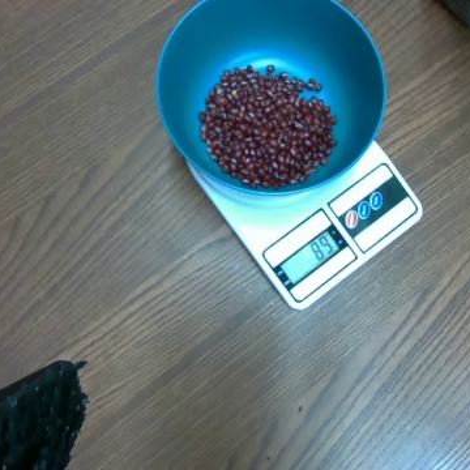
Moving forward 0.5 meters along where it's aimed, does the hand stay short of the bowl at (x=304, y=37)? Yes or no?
no
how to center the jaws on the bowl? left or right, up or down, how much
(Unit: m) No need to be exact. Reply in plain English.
That's 0.01 meters right and 0.07 meters up.
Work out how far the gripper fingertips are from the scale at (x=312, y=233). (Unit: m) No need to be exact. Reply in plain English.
Approximately 0.28 meters.
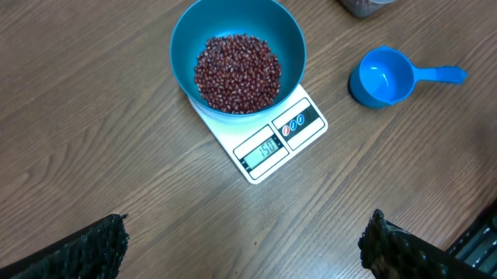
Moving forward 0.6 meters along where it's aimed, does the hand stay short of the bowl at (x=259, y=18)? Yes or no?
no
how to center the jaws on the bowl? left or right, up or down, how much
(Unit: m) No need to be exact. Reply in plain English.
That's 0.01 meters right and 0.07 meters up.
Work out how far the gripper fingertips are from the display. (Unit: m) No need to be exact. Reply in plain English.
Approximately 0.28 meters.
